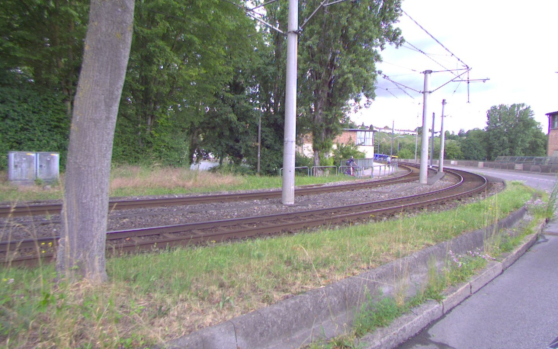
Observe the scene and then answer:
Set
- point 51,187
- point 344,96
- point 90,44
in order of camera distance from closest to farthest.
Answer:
point 90,44
point 51,187
point 344,96

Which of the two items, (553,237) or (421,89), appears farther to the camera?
(421,89)

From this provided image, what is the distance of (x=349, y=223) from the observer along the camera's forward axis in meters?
8.16

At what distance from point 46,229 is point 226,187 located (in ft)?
31.0

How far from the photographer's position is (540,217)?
33.2ft

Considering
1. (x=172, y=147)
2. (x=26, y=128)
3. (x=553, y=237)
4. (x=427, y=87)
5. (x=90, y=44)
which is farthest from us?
(x=427, y=87)

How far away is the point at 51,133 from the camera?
15.0 meters

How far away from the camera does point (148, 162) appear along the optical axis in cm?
1836

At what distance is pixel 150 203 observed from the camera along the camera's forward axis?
10.2 metres

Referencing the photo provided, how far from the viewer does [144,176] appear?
1436cm

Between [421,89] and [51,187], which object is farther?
[421,89]

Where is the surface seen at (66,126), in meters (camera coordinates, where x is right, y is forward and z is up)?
(-9.12, 15.33, 1.98)

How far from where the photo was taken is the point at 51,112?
14.8 m

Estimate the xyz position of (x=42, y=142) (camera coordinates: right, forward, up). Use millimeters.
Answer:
(-9694, 14640, 1264)

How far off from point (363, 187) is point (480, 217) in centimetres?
1045

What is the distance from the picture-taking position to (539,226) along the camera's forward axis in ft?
29.2

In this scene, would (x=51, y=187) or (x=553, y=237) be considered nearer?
(x=553, y=237)

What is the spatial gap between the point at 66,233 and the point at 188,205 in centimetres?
357

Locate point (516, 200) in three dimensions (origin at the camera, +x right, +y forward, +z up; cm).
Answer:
(723, 1168, -76)

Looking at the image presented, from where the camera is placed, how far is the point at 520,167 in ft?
163

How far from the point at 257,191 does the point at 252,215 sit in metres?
7.13

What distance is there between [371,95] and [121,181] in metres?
21.1

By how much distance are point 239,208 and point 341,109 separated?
17589 mm
